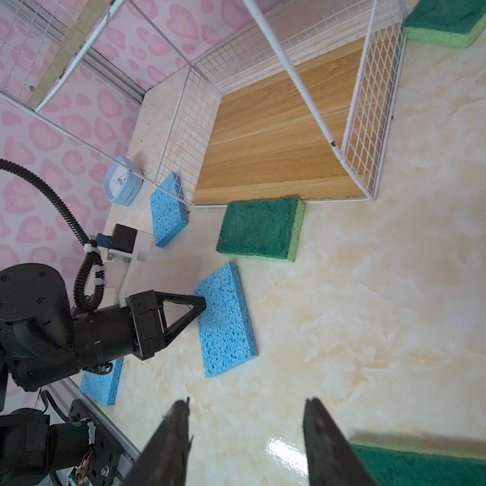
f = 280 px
Should the gripper go up or down in the onboard camera view so it's aimed squarely at the green sponge at (454, 476)?
down
In the approach direction, what's the distance between the fingertips and the green sponge at (454, 476)? I need it in centimeters. Leave out the unit.
4.3
In this picture, the green sponge at (454, 476) is left of the gripper or right?
right
